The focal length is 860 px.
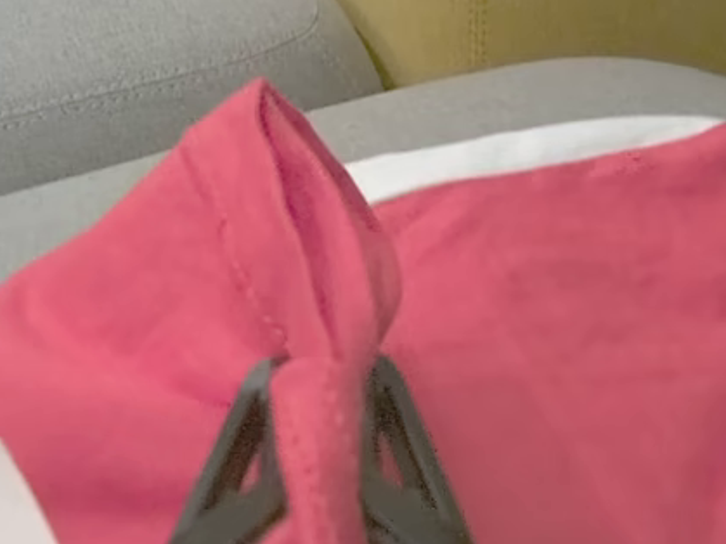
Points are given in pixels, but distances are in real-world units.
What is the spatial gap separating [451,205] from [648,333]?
0.055 metres

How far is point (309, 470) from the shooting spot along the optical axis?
8.0cm

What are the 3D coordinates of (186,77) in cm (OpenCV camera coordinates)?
(-10.1, -11.0, 48.5)

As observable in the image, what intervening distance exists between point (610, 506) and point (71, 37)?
0.438 meters

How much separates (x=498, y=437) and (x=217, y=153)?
0.244 ft

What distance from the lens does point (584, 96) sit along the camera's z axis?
369 millimetres

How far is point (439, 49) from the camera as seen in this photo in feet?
1.707

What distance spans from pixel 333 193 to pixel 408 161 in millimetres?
107

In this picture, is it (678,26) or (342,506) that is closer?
(342,506)

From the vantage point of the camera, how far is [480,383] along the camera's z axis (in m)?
0.168

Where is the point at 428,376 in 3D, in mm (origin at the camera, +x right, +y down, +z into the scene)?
(13, 21, 169)

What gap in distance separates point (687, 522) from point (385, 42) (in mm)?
456

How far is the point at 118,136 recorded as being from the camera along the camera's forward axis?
0.474 meters

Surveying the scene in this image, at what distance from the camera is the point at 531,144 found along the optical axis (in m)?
0.226

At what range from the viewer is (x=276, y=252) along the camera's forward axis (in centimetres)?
11.0

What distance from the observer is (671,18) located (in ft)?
1.675

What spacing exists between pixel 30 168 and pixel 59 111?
0.036 m

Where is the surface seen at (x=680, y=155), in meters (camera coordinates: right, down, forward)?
(0.079, -0.029, 0.220)

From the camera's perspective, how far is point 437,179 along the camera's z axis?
21.4cm
